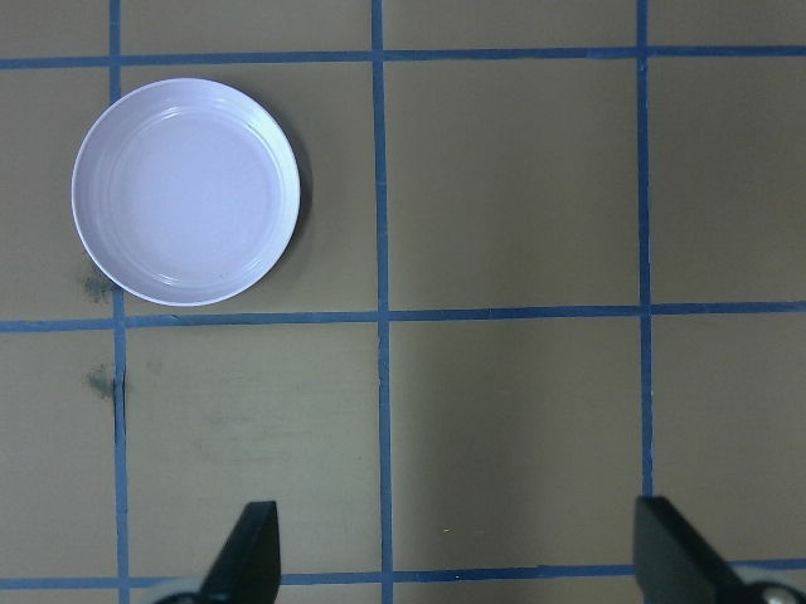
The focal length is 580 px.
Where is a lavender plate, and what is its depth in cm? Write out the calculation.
Location: (187, 191)
Opposite edges: (71, 192), (300, 192)
Size in the image = 300 - 71 = 229 px
Actual size ≈ 19.8 cm
Depth = focal length * actual size / size in the image = 580 * 19.8 / 229 = 50.1 cm
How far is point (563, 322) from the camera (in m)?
0.532
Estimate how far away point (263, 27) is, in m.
0.531
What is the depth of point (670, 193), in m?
0.534
